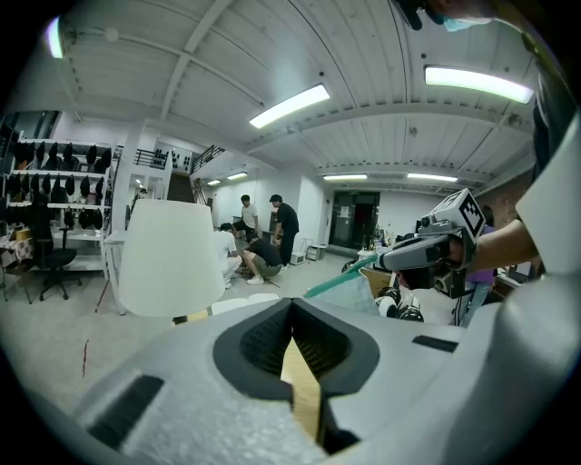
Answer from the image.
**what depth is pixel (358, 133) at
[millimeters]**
2129 mm

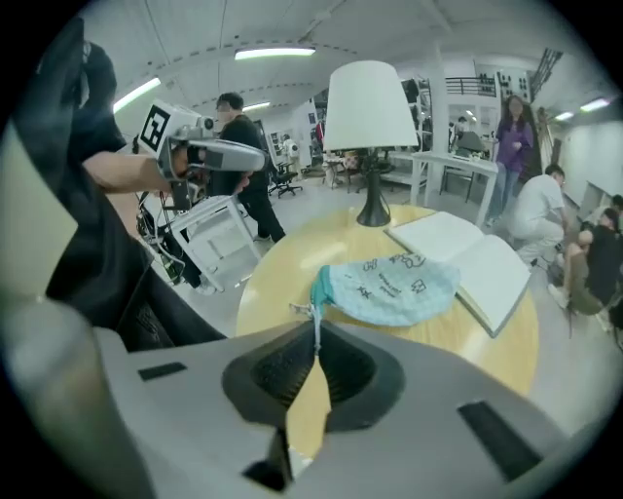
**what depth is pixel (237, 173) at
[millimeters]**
193 mm

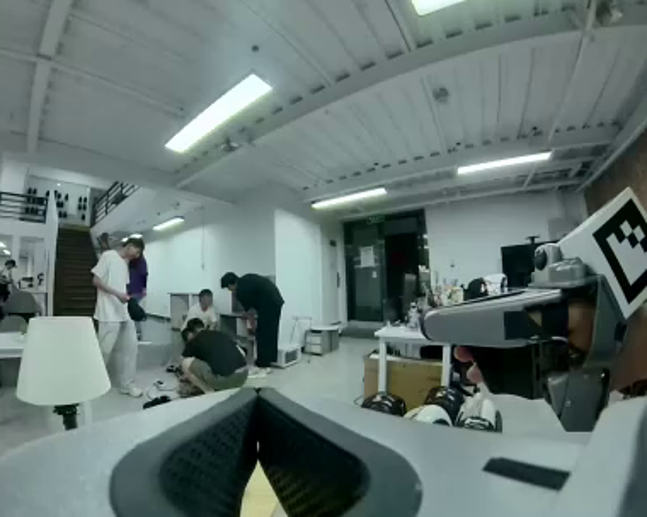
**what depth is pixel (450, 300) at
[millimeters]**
3804 mm

